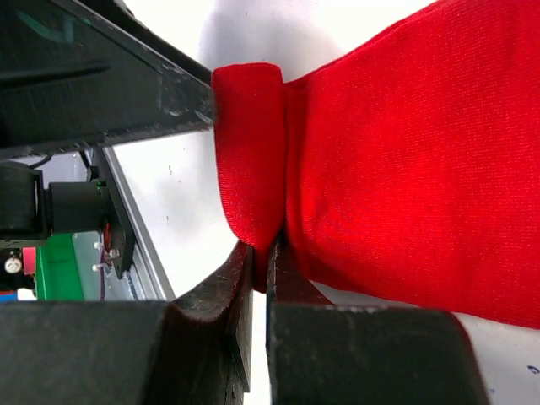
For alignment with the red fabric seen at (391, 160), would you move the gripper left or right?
Right

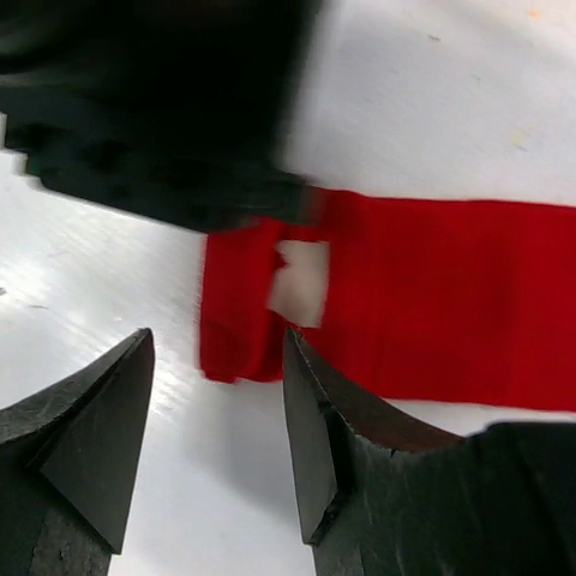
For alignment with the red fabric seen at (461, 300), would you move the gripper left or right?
Right

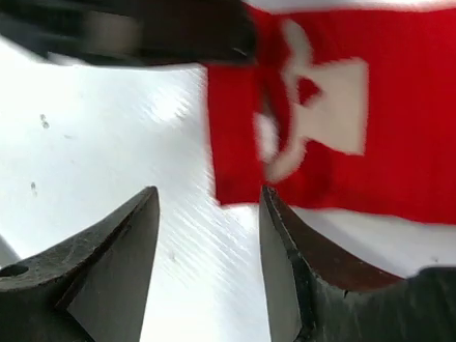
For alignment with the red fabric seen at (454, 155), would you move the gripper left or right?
Right

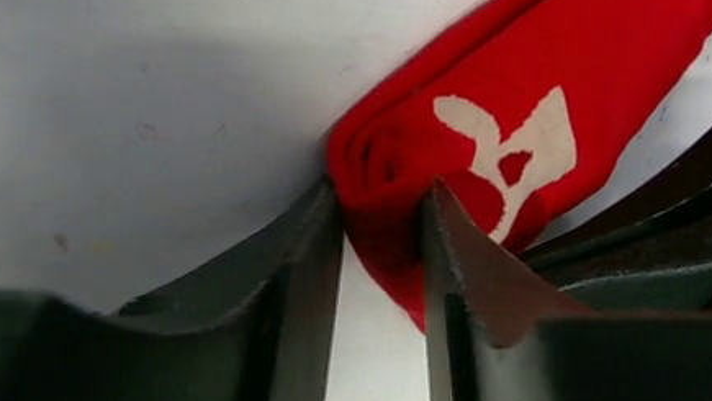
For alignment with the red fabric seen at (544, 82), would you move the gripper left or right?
Right

